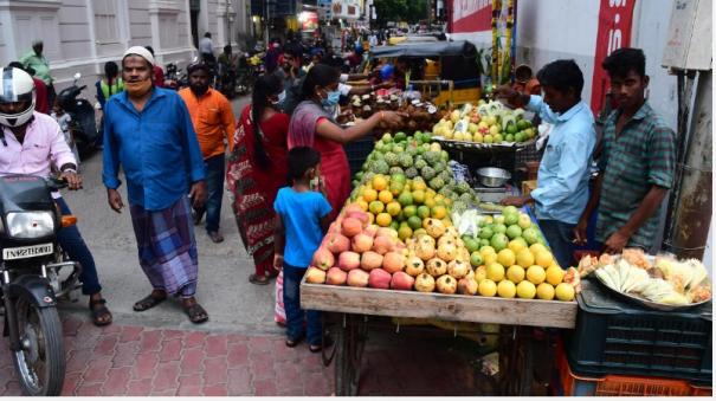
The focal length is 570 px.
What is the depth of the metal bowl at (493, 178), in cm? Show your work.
Opposite edges: (477, 176), (511, 176)
Physical size ≈ 31.0 cm
Size in the image = 511 − 477 = 34 px
Distance = focal length × physical size / size in the image = 570 × 31.0 / 34 = 519.7 cm
